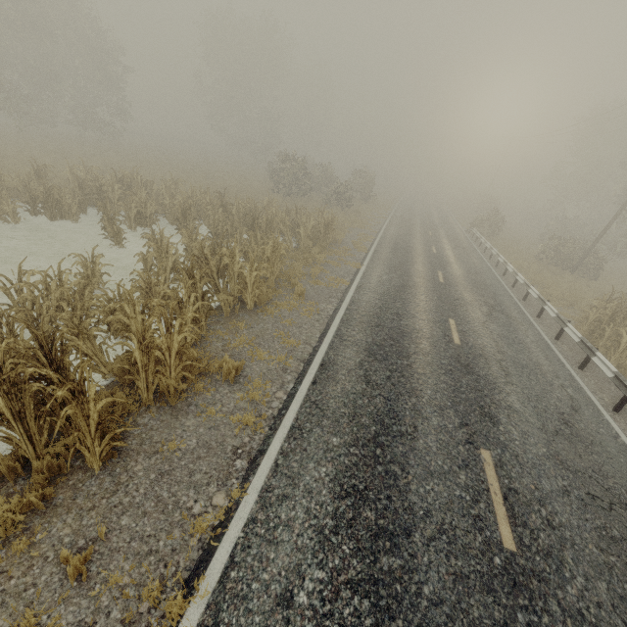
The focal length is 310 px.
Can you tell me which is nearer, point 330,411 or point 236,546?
point 236,546

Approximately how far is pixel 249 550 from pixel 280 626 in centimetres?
81

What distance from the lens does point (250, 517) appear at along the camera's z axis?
4.18 metres

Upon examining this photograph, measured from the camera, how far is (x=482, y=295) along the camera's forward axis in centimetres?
1412

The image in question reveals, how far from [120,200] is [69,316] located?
1119 cm

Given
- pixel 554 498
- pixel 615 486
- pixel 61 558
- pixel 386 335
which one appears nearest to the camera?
pixel 61 558

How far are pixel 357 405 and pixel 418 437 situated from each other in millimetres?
1281

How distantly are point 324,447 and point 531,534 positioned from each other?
3.26 meters

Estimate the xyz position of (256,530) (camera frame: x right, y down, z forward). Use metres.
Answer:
(-0.74, 2.80, 4.05)

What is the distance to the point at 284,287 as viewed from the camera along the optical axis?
1114 cm

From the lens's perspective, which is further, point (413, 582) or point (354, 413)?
point (354, 413)

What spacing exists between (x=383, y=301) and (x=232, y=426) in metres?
7.42

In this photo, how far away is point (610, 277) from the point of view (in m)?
24.2

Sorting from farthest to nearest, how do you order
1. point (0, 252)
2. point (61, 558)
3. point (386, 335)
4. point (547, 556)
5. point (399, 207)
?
point (399, 207)
point (0, 252)
point (386, 335)
point (547, 556)
point (61, 558)

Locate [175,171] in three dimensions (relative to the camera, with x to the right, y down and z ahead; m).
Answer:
(-11.53, -11.86, 26.27)

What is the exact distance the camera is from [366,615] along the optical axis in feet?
11.3

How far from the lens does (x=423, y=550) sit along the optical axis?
4145mm

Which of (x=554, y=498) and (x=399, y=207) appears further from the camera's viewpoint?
(x=399, y=207)

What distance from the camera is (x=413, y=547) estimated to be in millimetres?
4156

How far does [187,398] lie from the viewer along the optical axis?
596 cm

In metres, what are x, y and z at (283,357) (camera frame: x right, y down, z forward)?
(-0.71, 1.04, 7.46)
